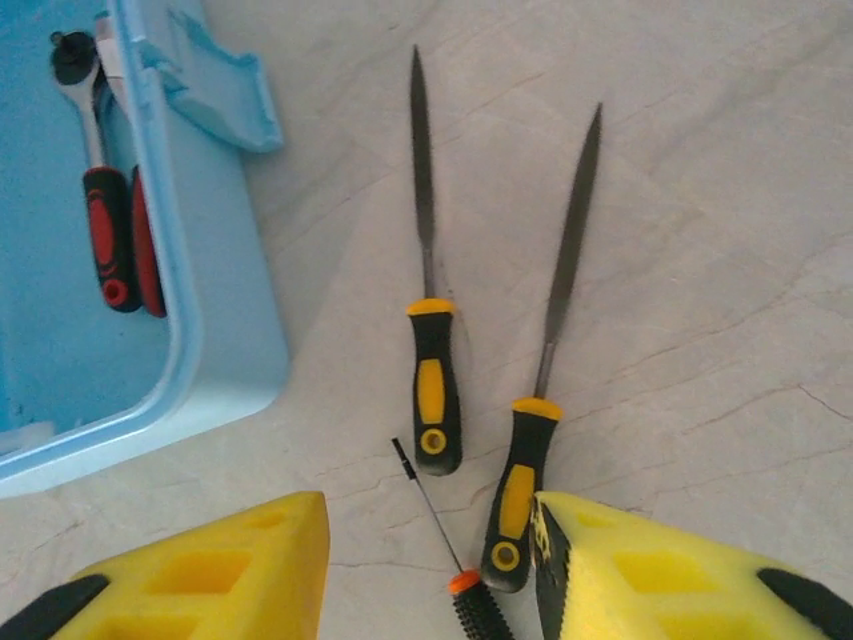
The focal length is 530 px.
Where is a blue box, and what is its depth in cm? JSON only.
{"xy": [125, 386], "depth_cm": 22.4}
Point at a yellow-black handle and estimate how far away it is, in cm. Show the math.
Pixel: (433, 390)
Edges: (429, 299), (440, 474)
Size in the image = sqrt((440 - 429)**2 + (474 - 299)**2) = 175 px
Physical size ~ 6.1 cm
Depth = focal length * physical size / size in the image = 530 * 6.1 / 175 = 18.5 cm
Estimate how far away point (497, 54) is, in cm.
21.2
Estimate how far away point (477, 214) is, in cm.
20.1
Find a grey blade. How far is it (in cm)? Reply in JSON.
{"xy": [584, 176], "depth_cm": 19.3}
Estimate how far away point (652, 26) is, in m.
0.20
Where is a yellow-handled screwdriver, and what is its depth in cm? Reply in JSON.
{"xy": [504, 566], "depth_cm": 16.0}
